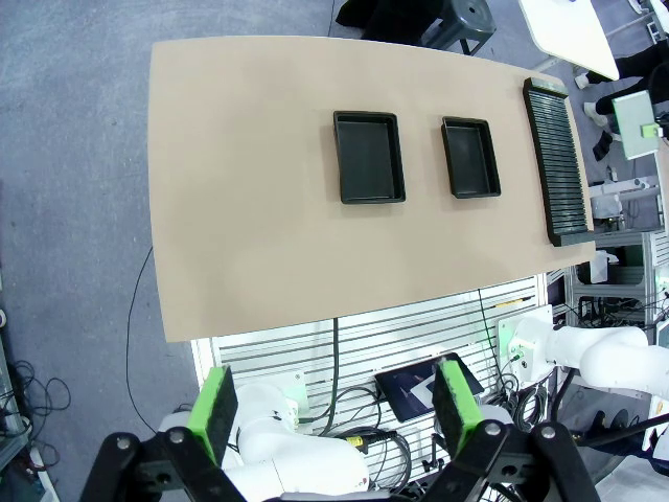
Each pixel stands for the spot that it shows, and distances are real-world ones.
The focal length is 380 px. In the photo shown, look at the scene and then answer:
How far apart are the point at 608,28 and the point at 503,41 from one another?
1956 mm

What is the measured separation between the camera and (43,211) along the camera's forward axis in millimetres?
1255

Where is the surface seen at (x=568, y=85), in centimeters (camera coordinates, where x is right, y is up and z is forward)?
(181.1, 133.0, 232.5)

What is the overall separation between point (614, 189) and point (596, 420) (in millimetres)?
1973

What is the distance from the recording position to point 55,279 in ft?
4.188

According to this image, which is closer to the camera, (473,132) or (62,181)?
(473,132)

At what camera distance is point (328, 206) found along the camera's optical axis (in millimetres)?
728

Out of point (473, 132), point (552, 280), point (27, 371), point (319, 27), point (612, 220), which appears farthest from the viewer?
point (612, 220)

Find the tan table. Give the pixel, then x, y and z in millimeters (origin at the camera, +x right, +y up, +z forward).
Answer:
(241, 209), at (-172, 85, 676)

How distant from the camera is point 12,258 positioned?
120.0 cm

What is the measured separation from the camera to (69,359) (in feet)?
4.217

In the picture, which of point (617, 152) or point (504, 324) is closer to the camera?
point (504, 324)

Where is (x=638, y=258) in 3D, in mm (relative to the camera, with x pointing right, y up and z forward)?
(1973, -18, 1890)

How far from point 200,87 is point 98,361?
1.268 m

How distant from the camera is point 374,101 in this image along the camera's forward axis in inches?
30.10

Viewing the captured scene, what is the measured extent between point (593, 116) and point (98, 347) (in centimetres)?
353.4

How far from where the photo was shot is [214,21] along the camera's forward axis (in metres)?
1.486

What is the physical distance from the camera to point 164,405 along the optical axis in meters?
1.416
